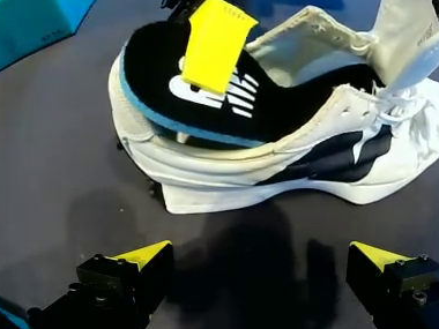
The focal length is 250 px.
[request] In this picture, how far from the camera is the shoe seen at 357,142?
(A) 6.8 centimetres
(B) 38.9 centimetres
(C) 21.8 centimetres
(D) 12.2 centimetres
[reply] (D)
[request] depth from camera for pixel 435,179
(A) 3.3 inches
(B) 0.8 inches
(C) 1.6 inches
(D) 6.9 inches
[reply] (D)
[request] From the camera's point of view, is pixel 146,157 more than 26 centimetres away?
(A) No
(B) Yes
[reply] (A)
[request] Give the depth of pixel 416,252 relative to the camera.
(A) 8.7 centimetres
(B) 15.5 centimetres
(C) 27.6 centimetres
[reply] (B)
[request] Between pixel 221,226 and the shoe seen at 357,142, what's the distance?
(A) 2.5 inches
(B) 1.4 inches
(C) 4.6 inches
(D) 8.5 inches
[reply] (C)
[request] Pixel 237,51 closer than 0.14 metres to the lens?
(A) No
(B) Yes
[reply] (B)
